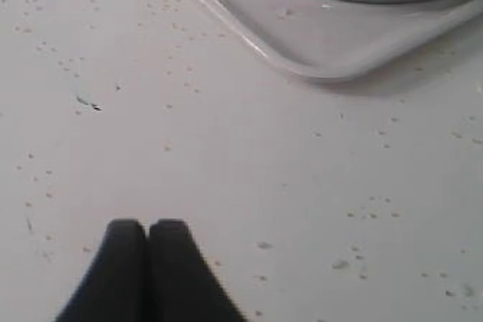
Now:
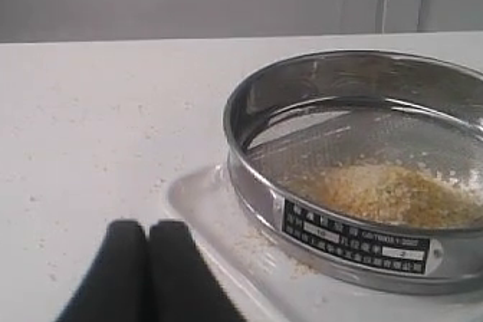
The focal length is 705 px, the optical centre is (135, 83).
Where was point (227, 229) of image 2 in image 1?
out of view
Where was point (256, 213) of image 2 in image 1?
out of view
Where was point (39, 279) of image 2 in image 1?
out of view
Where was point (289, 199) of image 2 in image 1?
out of view
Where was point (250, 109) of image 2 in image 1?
out of view
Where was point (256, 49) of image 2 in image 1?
out of view
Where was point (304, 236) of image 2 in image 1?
out of view
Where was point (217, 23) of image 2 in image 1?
out of view
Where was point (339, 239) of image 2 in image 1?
out of view
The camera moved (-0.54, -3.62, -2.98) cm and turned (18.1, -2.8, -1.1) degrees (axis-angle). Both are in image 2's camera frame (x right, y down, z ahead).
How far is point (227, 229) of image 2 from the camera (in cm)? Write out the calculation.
In image 1: out of view, so can't triangulate
Estimated depth ~ 43.6 cm
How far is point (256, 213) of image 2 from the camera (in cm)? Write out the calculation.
In image 1: out of view, so can't triangulate
Estimated depth ~ 41.4 cm
